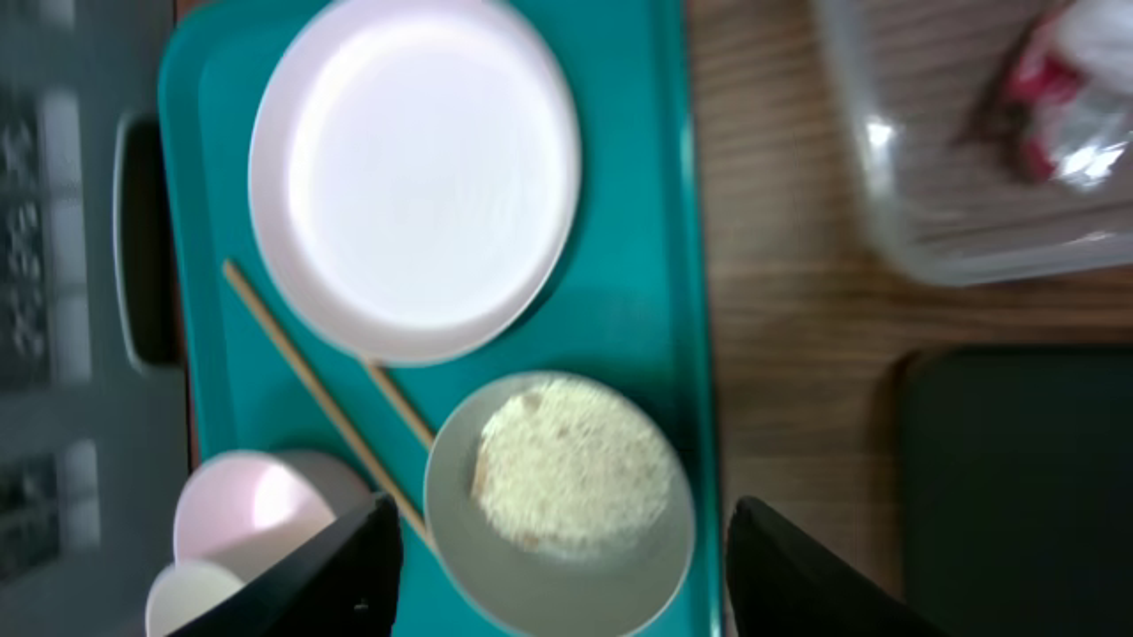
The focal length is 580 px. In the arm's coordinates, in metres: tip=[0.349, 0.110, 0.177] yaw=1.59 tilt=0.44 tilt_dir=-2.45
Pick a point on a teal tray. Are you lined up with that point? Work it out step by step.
Teal tray: pixel (615, 328)
Spot straight below the gripper: (674, 357)
Error right in the picture: about -0.029 m
Error up in the picture: about 0.014 m
Picture right, in the arm's axes = (cos(yaw), sin(yaw)) = (cos(1.59), sin(1.59)) = (-0.019, 1.000)
Picture up, in the arm's axes = (-sin(yaw), cos(yaw)) = (-1.000, -0.019)
Move = error right * picture right + error up * picture up = -0.029 * (-0.019, 1.000) + 0.014 * (-1.000, -0.019) = (-0.013, -0.029) m
New position = tip + move = (0.349, 0.110) + (-0.013, -0.029) = (0.336, 0.081) m
Length of the move = sqrt((-0.013)^2 + (-0.029)^2) = 0.032 m
Lined up (within 0.02 m)? 0.032 >= 0.02, so no
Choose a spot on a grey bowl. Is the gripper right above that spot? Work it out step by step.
Grey bowl: pixel (549, 595)
Spot straight below the gripper: (674, 357)
Error right in the picture: about -0.051 m
Error up in the picture: about -0.108 m
Picture right, in the arm's axes = (cos(yaw), sin(yaw)) = (cos(1.59), sin(1.59)) = (-0.019, 1.000)
Picture up, in the arm's axes = (-sin(yaw), cos(yaw)) = (-1.000, -0.019)
Move = error right * picture right + error up * picture up = -0.051 * (-0.019, 1.000) + (-0.108) * (-1.000, -0.019) = (0.109, -0.049) m
New position = tip + move = (0.349, 0.110) + (0.109, -0.049) = (0.458, 0.061) m
Length of the move = sqrt(0.109^2 + (-0.049)^2) = 0.120 m
Lined up (within 0.02 m)? 0.120 >= 0.02, so no
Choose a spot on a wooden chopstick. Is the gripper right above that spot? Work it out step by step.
Wooden chopstick: pixel (234, 275)
Spot straight below the gripper: (674, 357)
Error right in the picture: about -0.260 m
Error up in the picture: about 0.038 m
Picture right, in the arm's axes = (cos(yaw), sin(yaw)) = (cos(1.59), sin(1.59)) = (-0.019, 1.000)
Picture up, in the arm's axes = (-sin(yaw), cos(yaw)) = (-1.000, -0.019)
Move = error right * picture right + error up * picture up = -0.260 * (-0.019, 1.000) + 0.038 * (-1.000, -0.019) = (-0.033, -0.261) m
New position = tip + move = (0.349, 0.110) + (-0.033, -0.261) = (0.316, -0.151) m
Length of the move = sqrt((-0.033)^2 + (-0.261)^2) = 0.263 m
Lined up (within 0.02 m)? 0.263 >= 0.02, so no
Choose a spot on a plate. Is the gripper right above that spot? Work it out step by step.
Plate: pixel (415, 160)
Spot straight below the gripper: (674, 357)
Error right in the picture: about -0.134 m
Error up in the picture: about 0.098 m
Picture right, in the arm's axes = (cos(yaw), sin(yaw)) = (cos(1.59), sin(1.59)) = (-0.019, 1.000)
Picture up, in the arm's axes = (-sin(yaw), cos(yaw)) = (-1.000, -0.019)
Move = error right * picture right + error up * picture up = -0.134 * (-0.019, 1.000) + 0.098 * (-1.000, -0.019) = (-0.095, -0.136) m
New position = tip + move = (0.349, 0.110) + (-0.095, -0.136) = (0.254, -0.026) m
Length of the move = sqrt((-0.095)^2 + (-0.136)^2) = 0.166 m
Lined up (within 0.02 m)? 0.166 >= 0.02, so no
